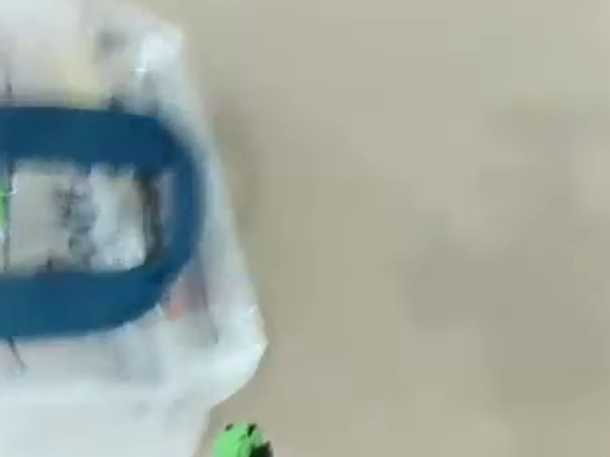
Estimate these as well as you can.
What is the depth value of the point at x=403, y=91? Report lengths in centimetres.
46.6

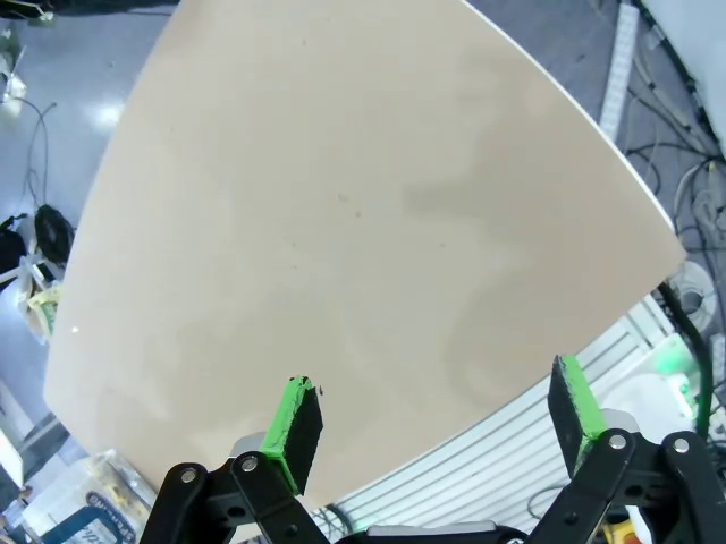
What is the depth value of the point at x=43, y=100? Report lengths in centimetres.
166.5

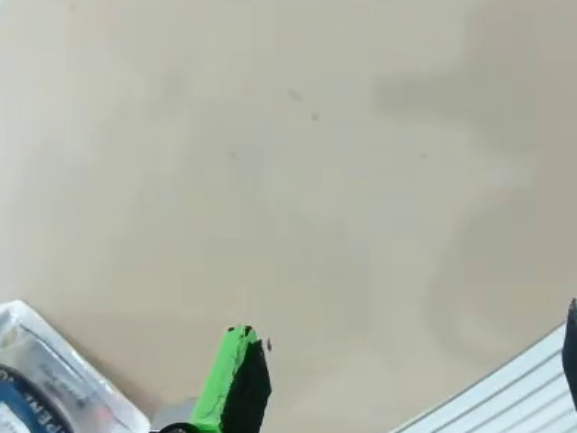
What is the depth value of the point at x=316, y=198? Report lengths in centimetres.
41.9

